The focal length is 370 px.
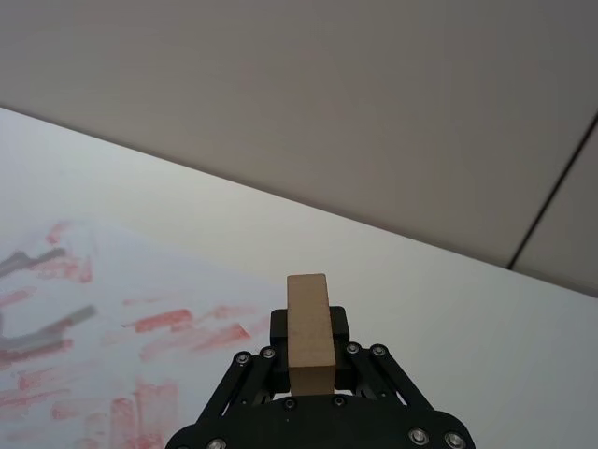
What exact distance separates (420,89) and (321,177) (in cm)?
13.6

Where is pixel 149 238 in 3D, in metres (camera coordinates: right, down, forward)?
(-0.144, 0.014, 0.359)

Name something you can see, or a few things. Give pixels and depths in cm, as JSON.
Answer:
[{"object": "wooden stamp", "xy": [308, 327], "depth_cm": 14.6}]

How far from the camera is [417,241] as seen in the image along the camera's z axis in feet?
1.258

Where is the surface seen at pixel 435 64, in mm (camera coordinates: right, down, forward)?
(111, -129, 292)

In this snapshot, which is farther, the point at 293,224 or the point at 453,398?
the point at 293,224

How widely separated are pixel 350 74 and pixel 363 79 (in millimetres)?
13

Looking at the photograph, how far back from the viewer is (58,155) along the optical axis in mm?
458

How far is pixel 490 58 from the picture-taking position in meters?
0.275

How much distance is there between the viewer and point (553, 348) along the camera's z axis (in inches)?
11.76

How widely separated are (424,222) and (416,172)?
0.058 m

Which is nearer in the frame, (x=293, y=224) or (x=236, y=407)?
(x=236, y=407)

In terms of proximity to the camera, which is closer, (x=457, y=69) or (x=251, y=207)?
(x=457, y=69)

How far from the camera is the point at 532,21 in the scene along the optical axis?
25.2 centimetres

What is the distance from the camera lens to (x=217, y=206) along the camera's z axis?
1.334 feet

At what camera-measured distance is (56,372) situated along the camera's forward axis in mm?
250

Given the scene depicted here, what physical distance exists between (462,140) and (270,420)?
0.292 m

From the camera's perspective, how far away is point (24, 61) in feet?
1.600
